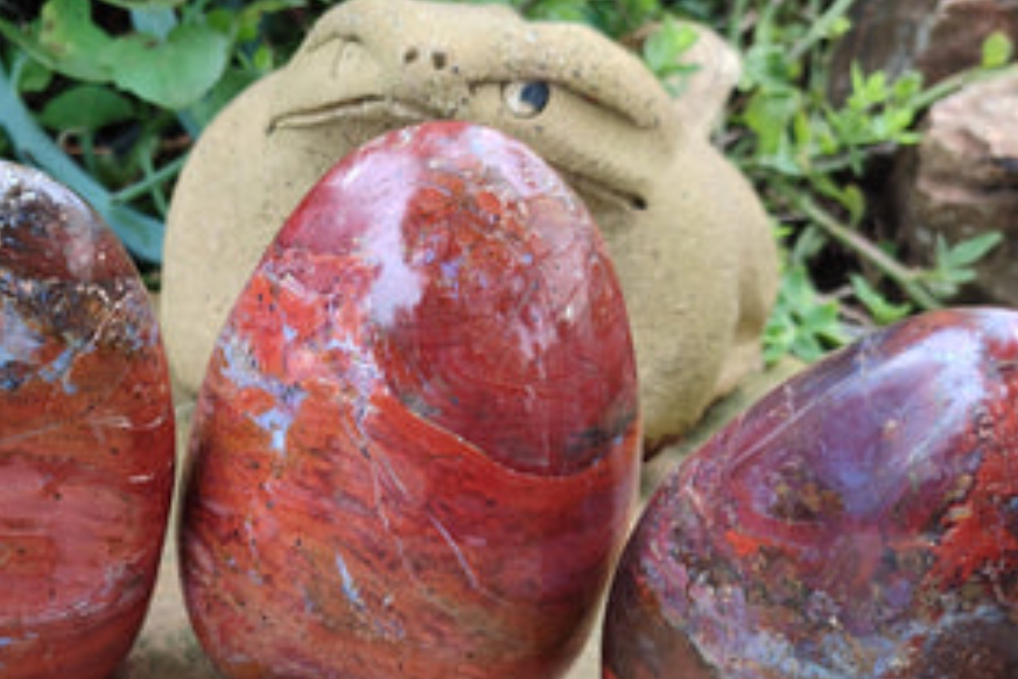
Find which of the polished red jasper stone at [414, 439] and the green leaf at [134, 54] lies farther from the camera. The green leaf
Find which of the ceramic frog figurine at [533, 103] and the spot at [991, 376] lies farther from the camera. The ceramic frog figurine at [533, 103]
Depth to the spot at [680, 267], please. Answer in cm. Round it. 63 centimeters
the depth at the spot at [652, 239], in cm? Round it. 63 centimeters
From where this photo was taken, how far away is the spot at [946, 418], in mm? 465 millimeters
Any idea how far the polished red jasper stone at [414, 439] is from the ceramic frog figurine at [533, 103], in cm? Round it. 14 centimeters
